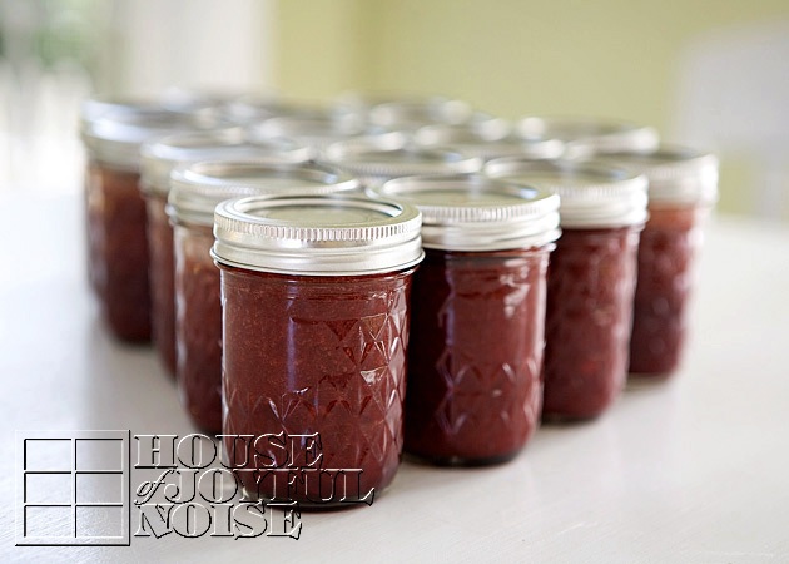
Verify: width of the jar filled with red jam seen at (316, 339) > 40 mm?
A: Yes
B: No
A: Yes
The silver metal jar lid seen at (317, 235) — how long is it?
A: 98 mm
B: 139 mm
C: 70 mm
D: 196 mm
C: 70 mm
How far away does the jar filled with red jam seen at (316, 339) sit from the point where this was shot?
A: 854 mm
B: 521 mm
B: 521 mm
